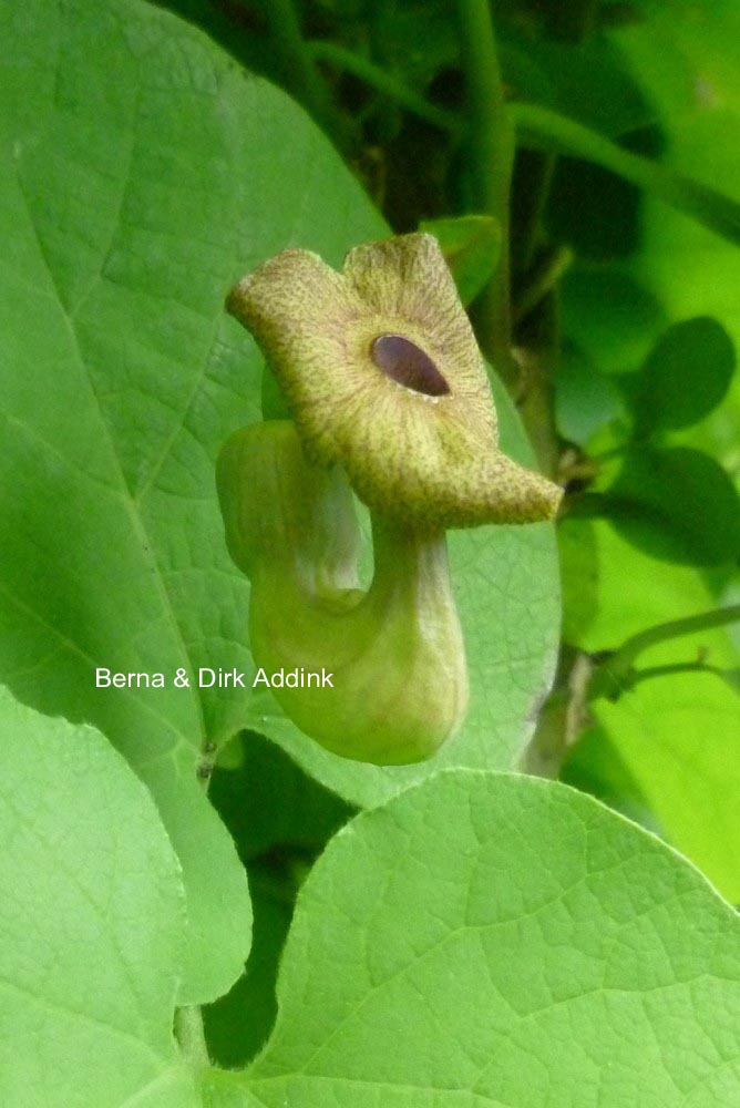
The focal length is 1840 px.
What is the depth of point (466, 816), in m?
0.156
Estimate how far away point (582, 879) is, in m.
0.155
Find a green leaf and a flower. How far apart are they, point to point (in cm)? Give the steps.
Green leaf: pixel (493, 650), depth ≈ 18.8 cm
Flower: pixel (390, 383), depth ≈ 14.1 cm
Gap in the image plane ≈ 2.6 cm
Depth gap = 18.8 - 14.1 = 4.7 cm
Total distance = √(gap in the image plane² + depth gap²) = √(2.6² + 4.7²) = 5.4 cm
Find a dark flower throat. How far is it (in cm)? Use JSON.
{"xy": [408, 365], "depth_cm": 14.8}
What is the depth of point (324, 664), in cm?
15.1
